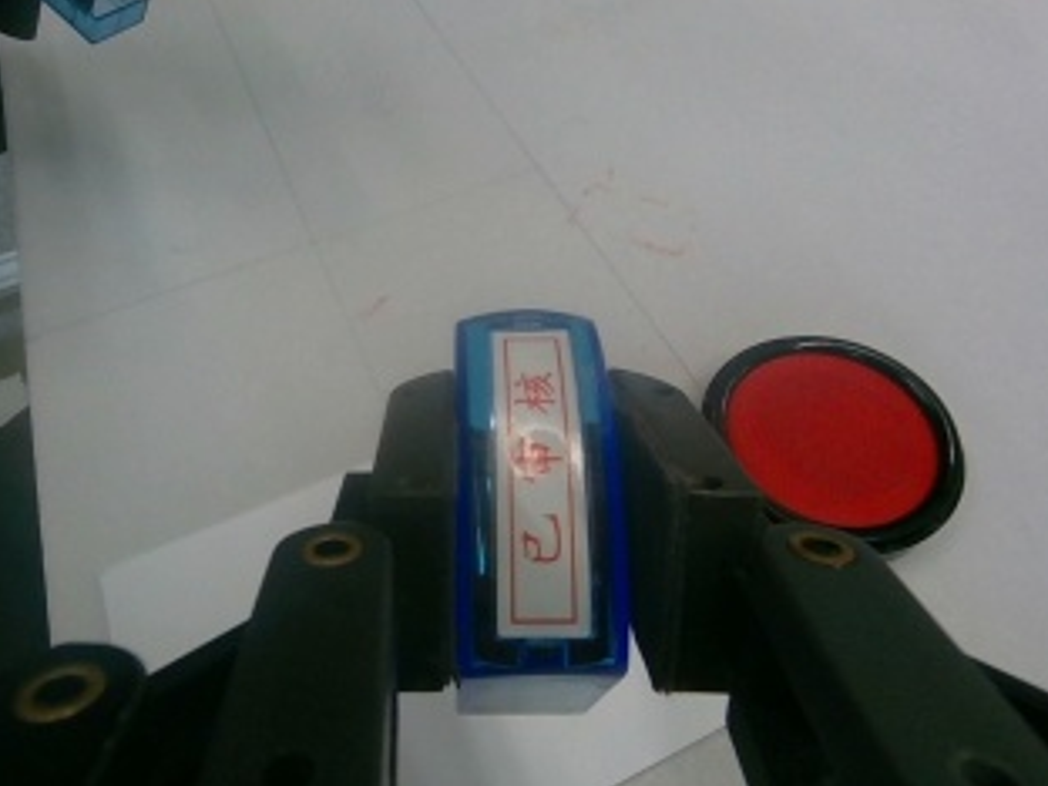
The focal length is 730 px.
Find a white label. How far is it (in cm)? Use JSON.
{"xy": [542, 518], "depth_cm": 8.5}
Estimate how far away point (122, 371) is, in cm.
24.5
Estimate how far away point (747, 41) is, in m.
0.324
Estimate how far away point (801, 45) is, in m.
0.321
